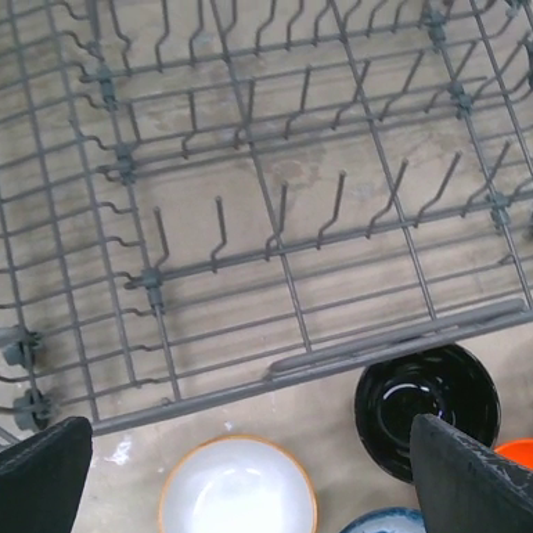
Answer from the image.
[INFO] fingertip plane to the cream bowl seen at (237, 514): 10 centimetres
